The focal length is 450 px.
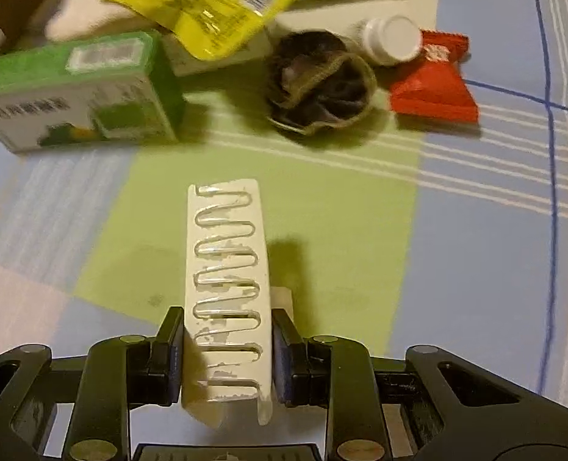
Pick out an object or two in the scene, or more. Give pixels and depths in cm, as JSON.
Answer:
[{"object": "white plastic strip", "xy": [227, 283], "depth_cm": 13.5}]

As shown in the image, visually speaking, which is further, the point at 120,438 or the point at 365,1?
the point at 365,1

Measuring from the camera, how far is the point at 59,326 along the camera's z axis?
0.661 feet

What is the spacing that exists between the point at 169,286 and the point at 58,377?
0.411 ft

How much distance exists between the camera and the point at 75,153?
0.24 m

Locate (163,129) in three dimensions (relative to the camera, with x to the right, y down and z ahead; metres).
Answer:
(-0.063, -0.053, 0.231)

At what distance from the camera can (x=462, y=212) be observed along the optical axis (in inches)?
8.33

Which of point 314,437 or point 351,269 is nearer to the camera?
point 314,437

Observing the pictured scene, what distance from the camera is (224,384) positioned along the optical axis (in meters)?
0.12

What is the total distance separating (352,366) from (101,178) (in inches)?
7.64

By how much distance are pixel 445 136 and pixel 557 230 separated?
0.08 m

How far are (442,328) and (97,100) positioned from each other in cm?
19.6

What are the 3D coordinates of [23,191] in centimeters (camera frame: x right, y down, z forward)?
(-15.2, -2.2, 23.6)

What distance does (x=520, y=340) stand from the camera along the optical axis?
0.18 m

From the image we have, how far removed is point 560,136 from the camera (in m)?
0.22

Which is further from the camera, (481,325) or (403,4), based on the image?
(403,4)

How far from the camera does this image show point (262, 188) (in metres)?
0.23

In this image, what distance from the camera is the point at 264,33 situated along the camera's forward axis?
22.3 cm
